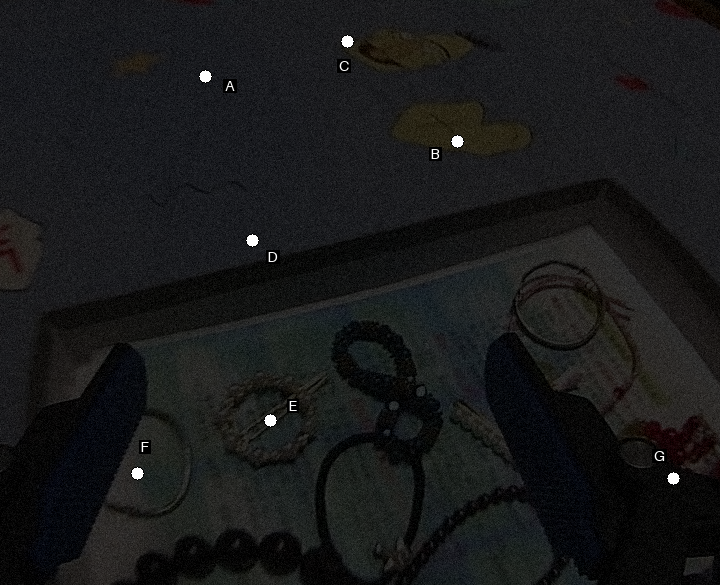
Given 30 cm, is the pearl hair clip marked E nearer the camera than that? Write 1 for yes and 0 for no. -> 1
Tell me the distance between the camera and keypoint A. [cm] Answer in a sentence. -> Looking through the camera, keypoint A is about 39.4 cm away.
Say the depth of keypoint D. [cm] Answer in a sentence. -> The estimated depth of keypoint D from the camera is 27.6 cm.
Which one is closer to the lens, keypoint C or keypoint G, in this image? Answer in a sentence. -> Between keypoint C and keypoint G, the one closer to the camera is keypoint G.
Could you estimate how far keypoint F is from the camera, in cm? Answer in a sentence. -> From the look of it, keypoint F is 19.0 cm from the camera.
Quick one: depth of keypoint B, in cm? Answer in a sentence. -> Keypoint B lies at roughly 35.1 cm from the camera.
